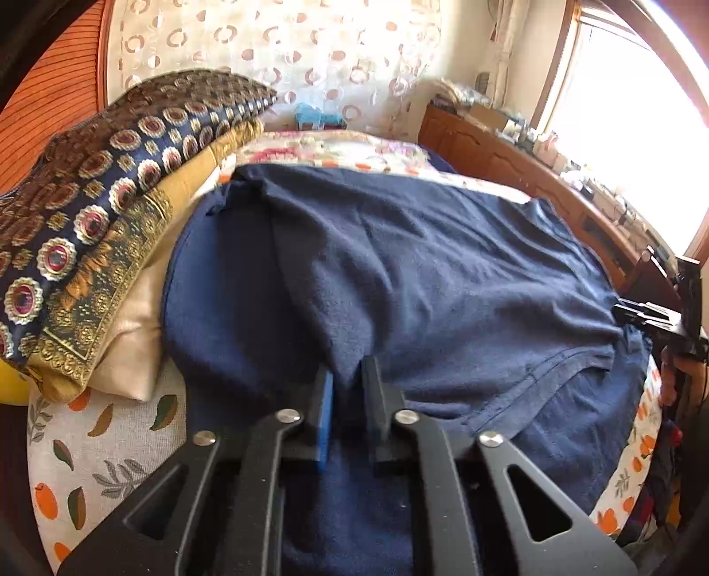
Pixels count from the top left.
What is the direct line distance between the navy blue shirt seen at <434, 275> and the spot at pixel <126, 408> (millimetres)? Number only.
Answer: 197
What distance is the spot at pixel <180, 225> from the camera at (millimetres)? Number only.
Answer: 144
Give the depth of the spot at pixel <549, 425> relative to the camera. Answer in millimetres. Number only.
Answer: 124
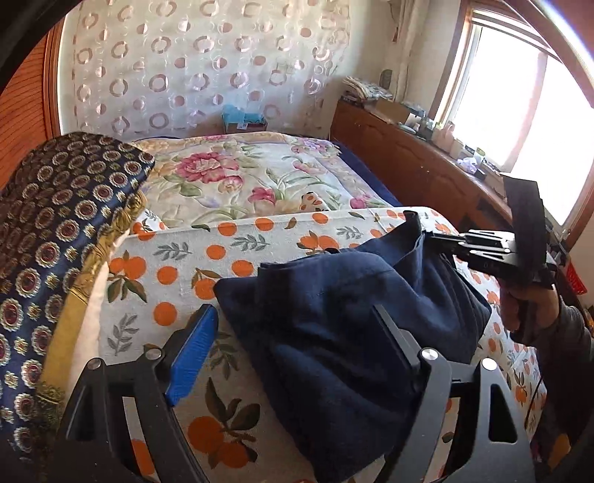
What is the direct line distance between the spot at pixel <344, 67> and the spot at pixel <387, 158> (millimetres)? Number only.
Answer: 975
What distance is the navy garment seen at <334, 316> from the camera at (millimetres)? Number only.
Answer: 140
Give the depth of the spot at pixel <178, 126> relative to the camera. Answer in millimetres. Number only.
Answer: 1455
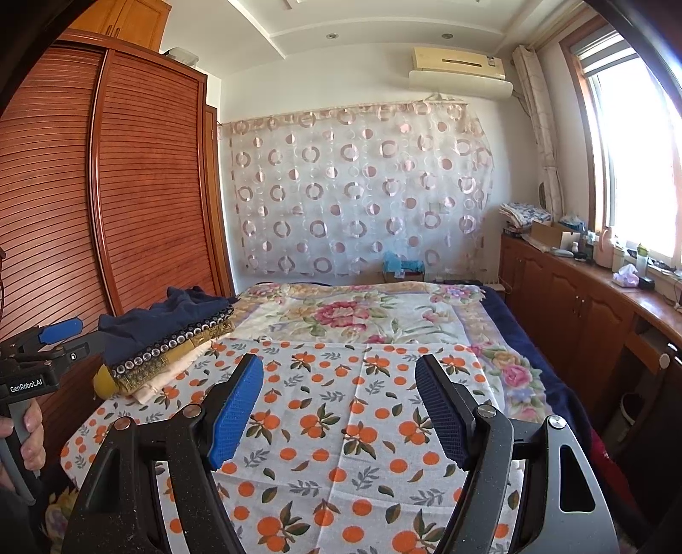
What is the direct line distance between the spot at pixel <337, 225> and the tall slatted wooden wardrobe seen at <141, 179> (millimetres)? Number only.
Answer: 1577
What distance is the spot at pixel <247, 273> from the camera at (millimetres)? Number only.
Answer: 2427
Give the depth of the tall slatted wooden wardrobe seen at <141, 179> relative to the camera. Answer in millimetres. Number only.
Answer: 777
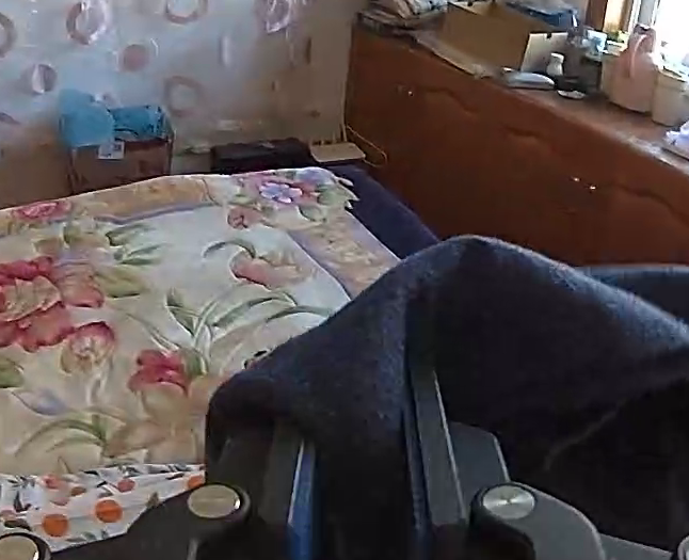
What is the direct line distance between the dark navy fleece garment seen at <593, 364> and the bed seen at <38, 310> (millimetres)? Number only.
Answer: 1076
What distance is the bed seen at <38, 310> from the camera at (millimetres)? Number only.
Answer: 1038
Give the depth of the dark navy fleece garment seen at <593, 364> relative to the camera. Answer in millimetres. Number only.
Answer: 127
